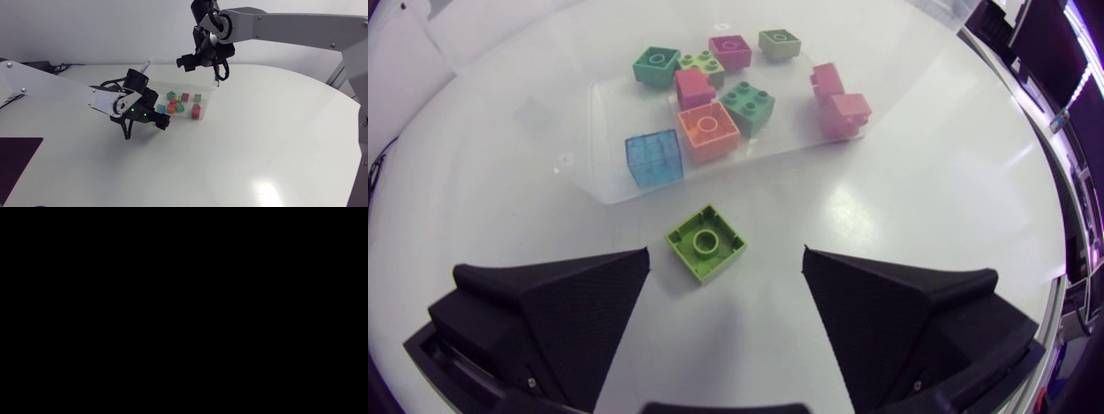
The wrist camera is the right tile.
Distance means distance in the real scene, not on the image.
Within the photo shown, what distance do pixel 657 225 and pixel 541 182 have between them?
0.342 feet

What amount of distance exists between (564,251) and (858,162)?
225mm

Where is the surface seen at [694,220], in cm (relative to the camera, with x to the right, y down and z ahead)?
(-1.7, 1.8, 14.4)

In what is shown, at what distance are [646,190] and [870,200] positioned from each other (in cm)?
16.0

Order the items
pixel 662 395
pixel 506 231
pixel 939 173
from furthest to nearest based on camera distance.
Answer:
1. pixel 939 173
2. pixel 506 231
3. pixel 662 395

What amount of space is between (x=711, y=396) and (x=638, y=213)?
12.2cm

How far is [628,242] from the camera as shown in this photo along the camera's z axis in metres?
0.15

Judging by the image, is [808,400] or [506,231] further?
[506,231]

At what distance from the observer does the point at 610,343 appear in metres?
0.07

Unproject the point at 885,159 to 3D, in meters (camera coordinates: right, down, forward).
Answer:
(0.137, -0.024, 0.193)

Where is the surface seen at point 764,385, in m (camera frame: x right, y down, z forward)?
(0.022, 0.113, 0.116)

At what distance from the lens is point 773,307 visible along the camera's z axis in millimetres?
138

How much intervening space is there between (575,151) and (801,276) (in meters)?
0.19

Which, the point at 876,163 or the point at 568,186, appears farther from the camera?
the point at 876,163

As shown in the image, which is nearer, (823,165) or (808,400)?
(808,400)

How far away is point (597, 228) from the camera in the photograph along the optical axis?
0.15m

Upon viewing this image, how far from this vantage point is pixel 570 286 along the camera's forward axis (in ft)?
0.17

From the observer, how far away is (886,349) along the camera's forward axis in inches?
1.87

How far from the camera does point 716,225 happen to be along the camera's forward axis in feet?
0.47

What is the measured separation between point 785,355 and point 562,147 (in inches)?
8.59

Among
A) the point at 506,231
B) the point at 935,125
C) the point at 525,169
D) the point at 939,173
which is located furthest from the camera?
the point at 935,125

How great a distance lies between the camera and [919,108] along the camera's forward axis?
0.762ft

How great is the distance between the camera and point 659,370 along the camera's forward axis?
11.7 centimetres
